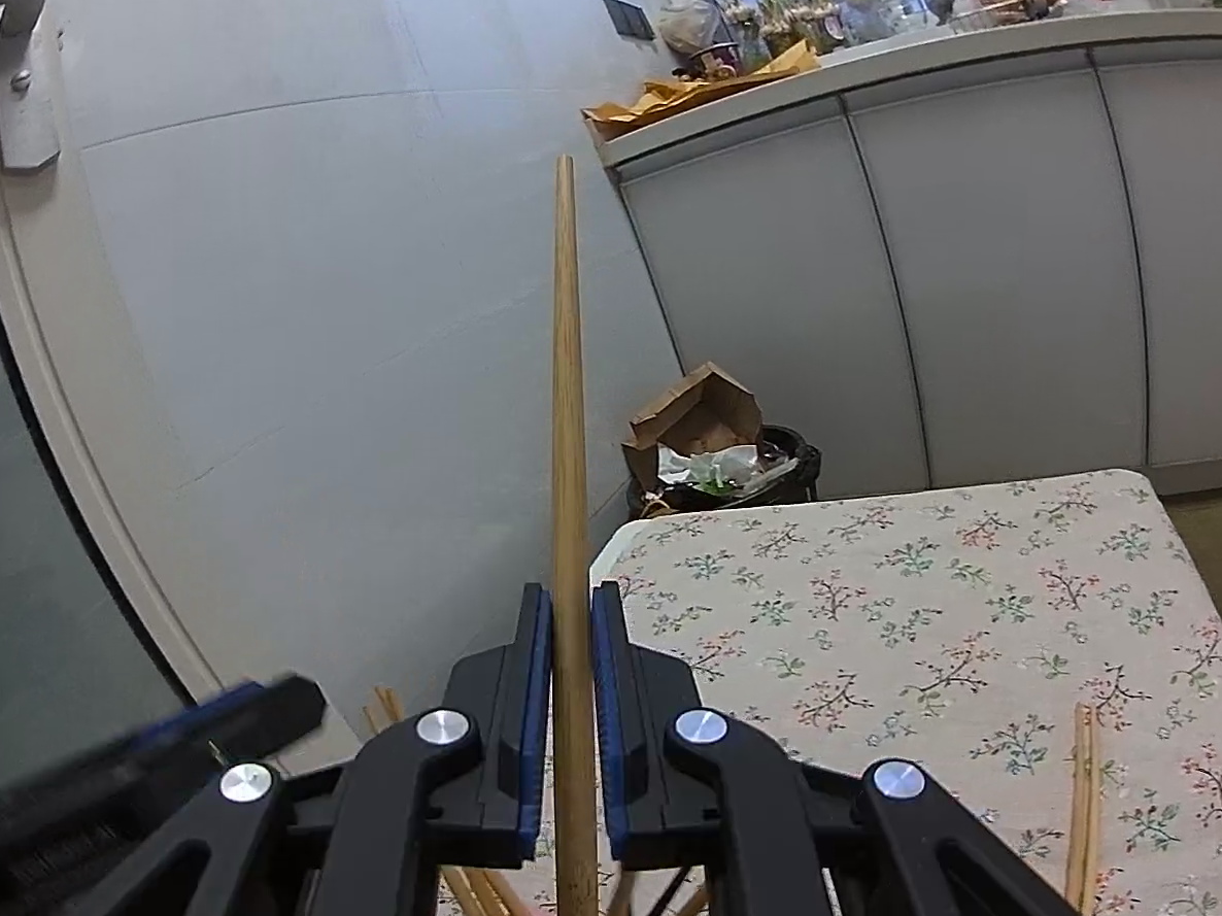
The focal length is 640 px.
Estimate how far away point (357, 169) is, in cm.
60.4
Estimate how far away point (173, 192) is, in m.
0.439
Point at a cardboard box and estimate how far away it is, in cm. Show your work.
Pixel: (708, 410)
Opposite edges: (624, 452), (751, 394)
Size in the image = √((751 - 624)² + (452 - 394)²) = 140 px
Actual size ≈ 20.7 cm
Distance = focal length × actual size / size in the image = 640 × 20.7 / 140 = 94.6 cm
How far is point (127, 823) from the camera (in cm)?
8.7
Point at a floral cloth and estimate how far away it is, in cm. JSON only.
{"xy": [937, 629], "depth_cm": 40.9}
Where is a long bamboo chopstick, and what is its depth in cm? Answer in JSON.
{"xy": [571, 623], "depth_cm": 11.7}
